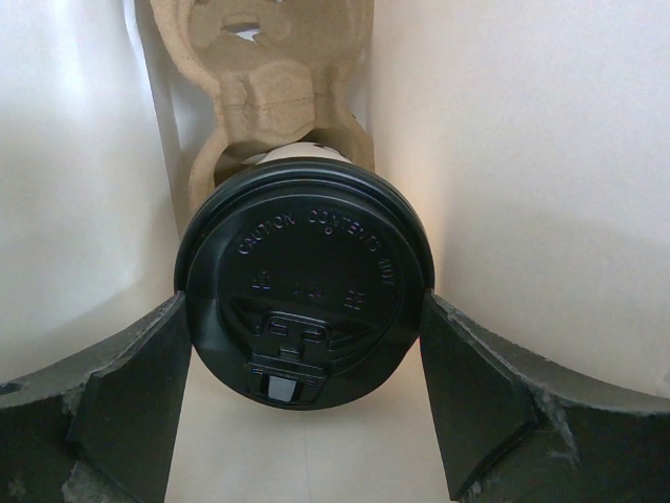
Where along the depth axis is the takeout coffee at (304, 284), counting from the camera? 142 mm
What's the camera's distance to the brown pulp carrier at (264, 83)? 197 mm
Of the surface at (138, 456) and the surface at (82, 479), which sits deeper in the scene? the surface at (138, 456)
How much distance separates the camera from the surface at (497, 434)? 88 mm
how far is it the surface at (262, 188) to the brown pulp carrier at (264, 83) 83 mm
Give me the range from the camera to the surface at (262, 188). 135 mm
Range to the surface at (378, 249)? 138 mm
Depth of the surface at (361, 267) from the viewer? 141 mm
